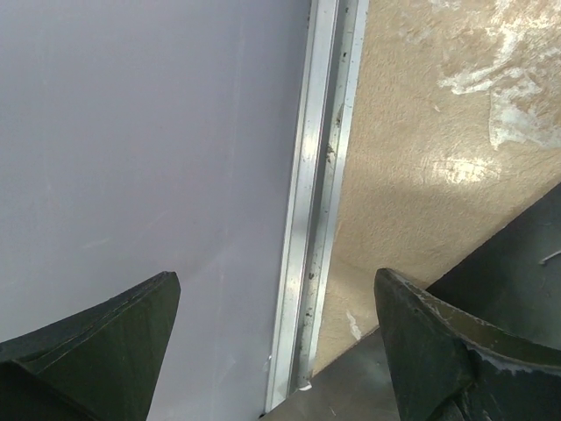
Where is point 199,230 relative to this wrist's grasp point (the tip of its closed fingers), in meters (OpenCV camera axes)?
(-0.035, -0.017, 0.024)

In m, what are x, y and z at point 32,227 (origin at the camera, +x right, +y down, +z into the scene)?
(-0.073, 0.005, 0.114)

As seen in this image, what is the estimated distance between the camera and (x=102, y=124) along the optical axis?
0.12 m

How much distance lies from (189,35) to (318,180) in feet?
0.26

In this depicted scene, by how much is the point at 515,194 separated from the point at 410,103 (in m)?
0.05

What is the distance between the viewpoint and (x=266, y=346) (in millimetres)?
217

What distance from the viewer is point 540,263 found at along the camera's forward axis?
0.12 m

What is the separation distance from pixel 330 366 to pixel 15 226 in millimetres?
132

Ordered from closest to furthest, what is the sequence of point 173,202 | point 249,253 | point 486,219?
point 486,219 → point 173,202 → point 249,253

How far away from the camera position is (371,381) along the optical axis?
15.8 centimetres

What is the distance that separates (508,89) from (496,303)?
2.86 inches

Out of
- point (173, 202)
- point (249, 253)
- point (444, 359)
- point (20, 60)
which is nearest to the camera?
point (444, 359)

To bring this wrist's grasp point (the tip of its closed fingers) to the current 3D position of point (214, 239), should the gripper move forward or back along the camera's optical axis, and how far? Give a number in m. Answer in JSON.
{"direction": "forward", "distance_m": 0.033}

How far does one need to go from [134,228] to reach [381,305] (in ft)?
0.32

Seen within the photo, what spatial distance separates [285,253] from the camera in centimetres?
19.9

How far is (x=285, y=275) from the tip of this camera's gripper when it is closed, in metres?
0.05

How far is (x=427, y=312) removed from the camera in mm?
96

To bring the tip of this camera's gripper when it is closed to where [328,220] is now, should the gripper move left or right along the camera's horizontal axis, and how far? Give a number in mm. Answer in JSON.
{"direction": "right", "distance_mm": 23}

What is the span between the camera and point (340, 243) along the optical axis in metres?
0.16

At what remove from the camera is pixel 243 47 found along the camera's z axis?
16.5 cm

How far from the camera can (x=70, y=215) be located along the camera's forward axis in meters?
0.12

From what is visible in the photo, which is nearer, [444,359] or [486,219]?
[444,359]

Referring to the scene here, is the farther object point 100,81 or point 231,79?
point 231,79

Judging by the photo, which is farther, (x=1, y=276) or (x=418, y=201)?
(x=418, y=201)

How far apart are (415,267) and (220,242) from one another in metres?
0.09

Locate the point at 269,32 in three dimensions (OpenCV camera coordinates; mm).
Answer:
(-5, -79, 168)

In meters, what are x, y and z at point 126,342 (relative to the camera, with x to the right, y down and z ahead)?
(-0.041, 0.035, 0.102)
